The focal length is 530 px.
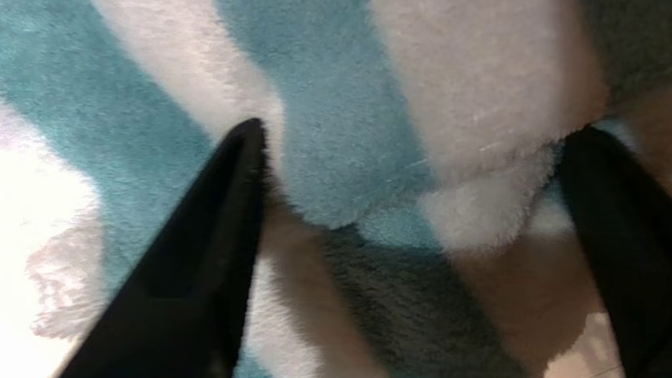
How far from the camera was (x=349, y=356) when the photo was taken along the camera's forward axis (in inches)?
4.91

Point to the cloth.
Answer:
[379, 52]

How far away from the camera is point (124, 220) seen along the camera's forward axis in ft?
0.427

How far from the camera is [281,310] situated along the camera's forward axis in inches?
4.93

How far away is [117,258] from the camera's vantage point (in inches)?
5.16

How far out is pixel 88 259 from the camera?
13.2 centimetres

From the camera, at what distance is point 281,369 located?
131 millimetres

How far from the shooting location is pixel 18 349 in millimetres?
197

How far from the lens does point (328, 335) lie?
12.4cm
